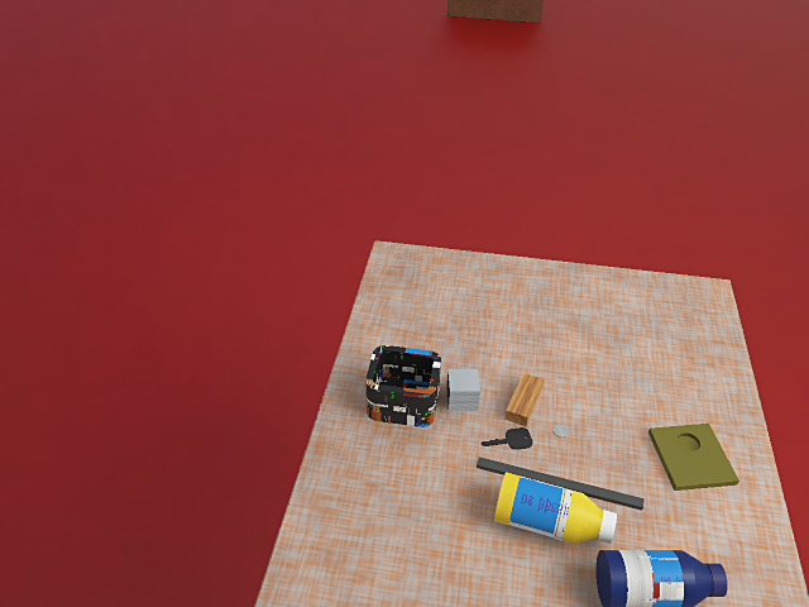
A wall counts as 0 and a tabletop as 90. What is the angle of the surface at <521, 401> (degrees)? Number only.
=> 90
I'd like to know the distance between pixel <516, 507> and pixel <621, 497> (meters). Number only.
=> 0.13
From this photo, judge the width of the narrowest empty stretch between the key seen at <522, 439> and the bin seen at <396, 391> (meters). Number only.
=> 0.06
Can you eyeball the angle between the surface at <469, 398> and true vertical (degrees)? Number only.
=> 0
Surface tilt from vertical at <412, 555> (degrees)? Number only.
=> 90
